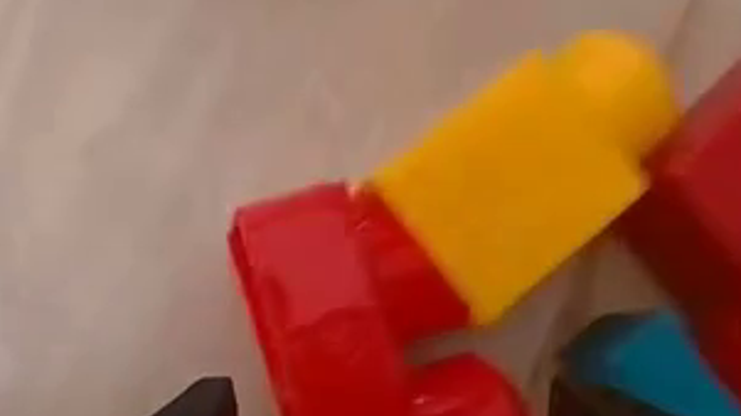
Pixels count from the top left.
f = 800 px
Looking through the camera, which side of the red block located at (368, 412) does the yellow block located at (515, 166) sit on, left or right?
Right.
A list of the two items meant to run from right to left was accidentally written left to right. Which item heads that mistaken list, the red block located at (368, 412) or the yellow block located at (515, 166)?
The red block.
